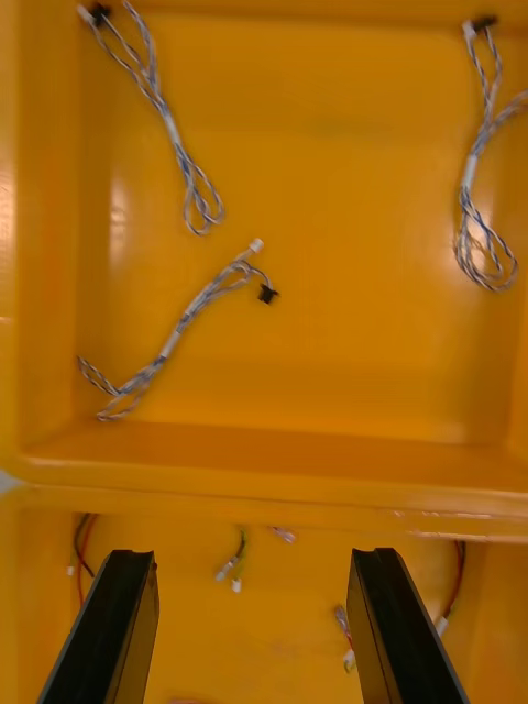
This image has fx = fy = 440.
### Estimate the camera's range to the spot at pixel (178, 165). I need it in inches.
11.0 in.

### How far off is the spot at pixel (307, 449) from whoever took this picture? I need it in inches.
11.0 in.

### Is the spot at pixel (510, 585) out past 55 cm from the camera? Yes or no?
No.

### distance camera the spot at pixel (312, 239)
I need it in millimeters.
285 mm.

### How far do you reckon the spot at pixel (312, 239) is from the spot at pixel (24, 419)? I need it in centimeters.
20.6 cm.

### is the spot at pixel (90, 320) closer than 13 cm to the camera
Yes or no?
No.

